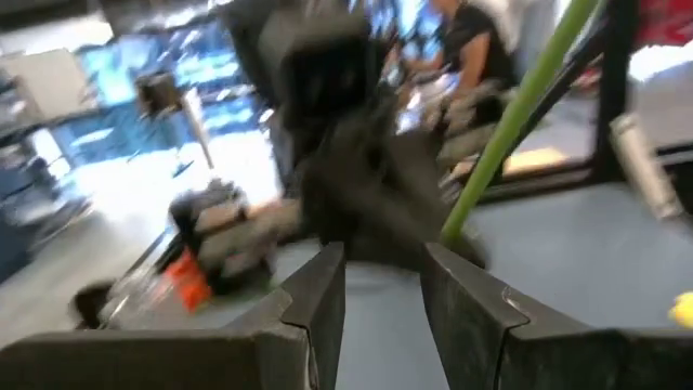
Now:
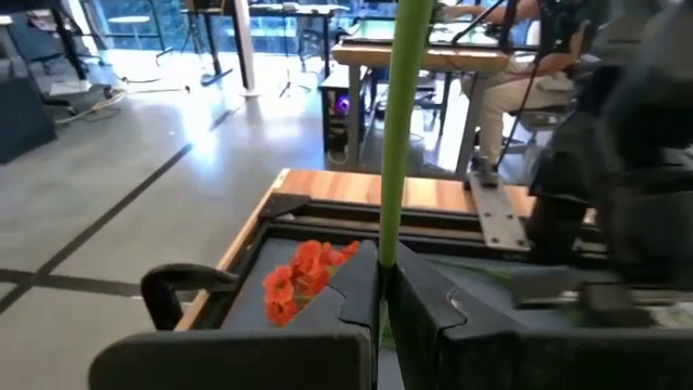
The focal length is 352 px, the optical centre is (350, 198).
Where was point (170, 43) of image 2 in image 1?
[138, 147]
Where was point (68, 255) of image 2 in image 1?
hidden
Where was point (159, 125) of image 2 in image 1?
[129, 226]
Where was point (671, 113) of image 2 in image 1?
moved
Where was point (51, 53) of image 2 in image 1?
[24, 184]
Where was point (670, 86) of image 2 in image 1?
moved
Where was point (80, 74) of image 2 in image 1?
[52, 196]
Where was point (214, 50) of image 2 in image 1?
[179, 143]
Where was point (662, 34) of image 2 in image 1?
moved
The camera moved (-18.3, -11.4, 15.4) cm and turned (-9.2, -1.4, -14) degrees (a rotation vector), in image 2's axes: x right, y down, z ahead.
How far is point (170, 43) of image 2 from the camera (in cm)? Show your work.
In image 1: (138, 147)
Lens distortion: small
Corrected for the turn = (138, 147) rotated by (9.2, 1.4, 14) degrees = (166, 38)
Shift in y = 38 - 43 = -5 px, too small to triangulate
Depth ≈ 392.6 cm
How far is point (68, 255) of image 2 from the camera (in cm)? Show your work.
In image 1: hidden, so can't triangulate
Depth ≈ 160.4 cm
